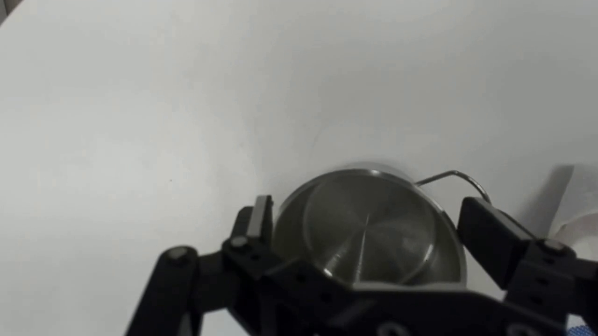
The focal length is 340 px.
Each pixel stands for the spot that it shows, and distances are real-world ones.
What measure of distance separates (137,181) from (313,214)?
0.154 metres

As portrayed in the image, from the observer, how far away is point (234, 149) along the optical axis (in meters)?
0.252

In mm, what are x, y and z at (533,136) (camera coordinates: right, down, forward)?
(138, -20, 202)

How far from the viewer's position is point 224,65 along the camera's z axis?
0.246 meters

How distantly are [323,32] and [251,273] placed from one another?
176 millimetres

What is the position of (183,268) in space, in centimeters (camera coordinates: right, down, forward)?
(-3.3, 2.9, 9.8)

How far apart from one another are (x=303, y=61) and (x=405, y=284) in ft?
0.514

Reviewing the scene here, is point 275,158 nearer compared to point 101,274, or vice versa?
point 275,158

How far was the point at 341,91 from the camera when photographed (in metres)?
0.228

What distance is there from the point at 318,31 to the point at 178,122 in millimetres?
123

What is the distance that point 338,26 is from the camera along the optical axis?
0.731ft

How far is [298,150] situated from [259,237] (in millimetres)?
128

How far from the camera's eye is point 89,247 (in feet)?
0.973

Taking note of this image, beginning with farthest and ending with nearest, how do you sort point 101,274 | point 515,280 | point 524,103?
point 101,274
point 524,103
point 515,280

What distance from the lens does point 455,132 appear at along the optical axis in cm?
21.3

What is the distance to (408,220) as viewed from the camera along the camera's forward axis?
7.97 inches

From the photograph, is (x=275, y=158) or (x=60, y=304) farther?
(x=60, y=304)

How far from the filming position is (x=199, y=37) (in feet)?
0.813

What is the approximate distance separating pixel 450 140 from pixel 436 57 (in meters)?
0.052

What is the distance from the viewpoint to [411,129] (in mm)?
219

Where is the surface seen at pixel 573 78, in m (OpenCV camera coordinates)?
(0.154, -0.051, 0.193)

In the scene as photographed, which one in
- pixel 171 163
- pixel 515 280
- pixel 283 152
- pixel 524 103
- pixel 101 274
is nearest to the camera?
pixel 515 280

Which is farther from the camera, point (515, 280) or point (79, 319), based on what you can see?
point (79, 319)
